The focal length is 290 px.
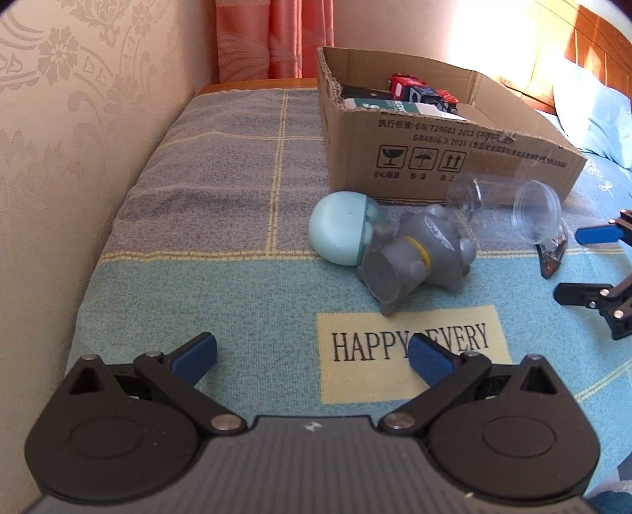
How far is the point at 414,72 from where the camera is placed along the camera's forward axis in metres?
0.338

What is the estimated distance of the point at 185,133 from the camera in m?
0.282

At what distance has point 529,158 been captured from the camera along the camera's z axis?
7.13 inches

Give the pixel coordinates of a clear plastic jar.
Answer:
(514, 208)

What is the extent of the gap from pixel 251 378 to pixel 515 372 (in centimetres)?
12.2

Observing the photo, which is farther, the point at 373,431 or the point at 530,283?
the point at 530,283

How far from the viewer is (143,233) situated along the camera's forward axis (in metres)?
0.195

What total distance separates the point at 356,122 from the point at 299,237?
0.086 metres

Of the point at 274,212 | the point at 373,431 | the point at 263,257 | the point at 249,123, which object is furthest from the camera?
the point at 249,123

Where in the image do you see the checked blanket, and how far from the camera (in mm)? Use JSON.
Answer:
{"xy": [221, 190], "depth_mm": 215}

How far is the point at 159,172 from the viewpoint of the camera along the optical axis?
233 mm

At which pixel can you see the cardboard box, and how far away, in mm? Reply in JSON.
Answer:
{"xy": [435, 154], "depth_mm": 185}

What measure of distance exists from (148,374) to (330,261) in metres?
0.128

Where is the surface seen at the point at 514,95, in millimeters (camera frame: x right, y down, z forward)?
(261, -219, 264)

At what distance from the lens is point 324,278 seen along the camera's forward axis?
18.2cm

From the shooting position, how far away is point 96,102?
0.170 meters

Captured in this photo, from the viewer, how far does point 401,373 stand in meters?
0.146

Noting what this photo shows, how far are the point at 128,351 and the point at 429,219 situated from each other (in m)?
0.189

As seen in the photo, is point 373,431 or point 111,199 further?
point 111,199

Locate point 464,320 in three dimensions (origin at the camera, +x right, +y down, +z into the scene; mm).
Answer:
(96, 35, 165)
